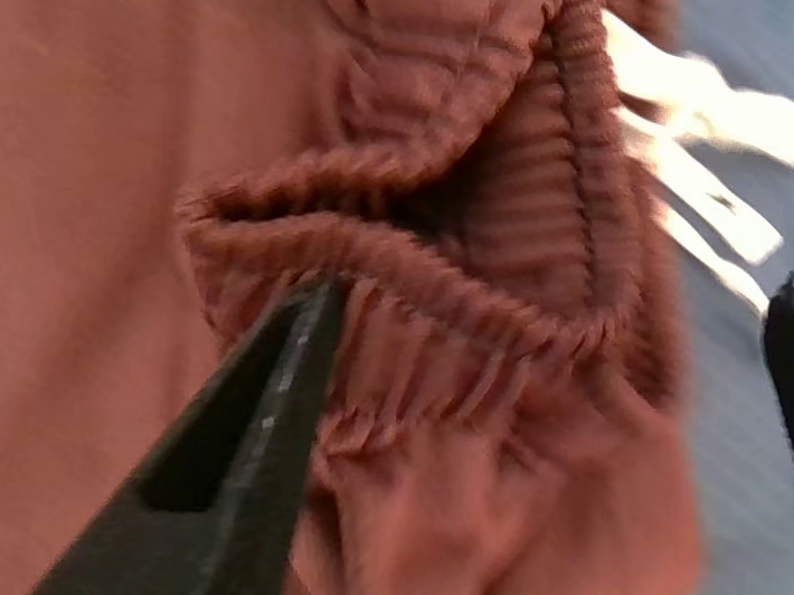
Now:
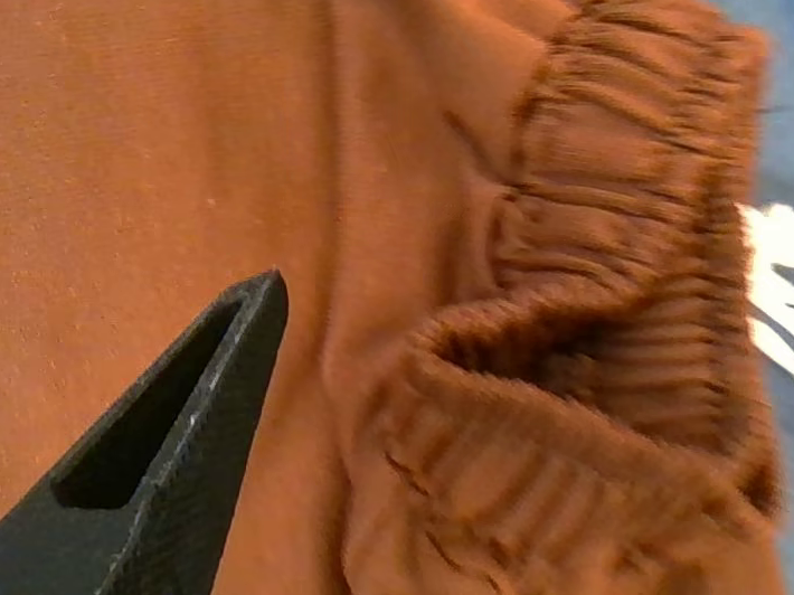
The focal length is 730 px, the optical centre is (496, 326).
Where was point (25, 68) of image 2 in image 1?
out of view
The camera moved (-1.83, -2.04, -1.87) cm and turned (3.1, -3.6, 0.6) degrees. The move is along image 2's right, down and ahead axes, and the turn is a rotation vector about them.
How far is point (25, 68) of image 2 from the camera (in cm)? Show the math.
Same point in image 1: out of view, so can't triangulate
Estimated depth ≈ 18.0 cm
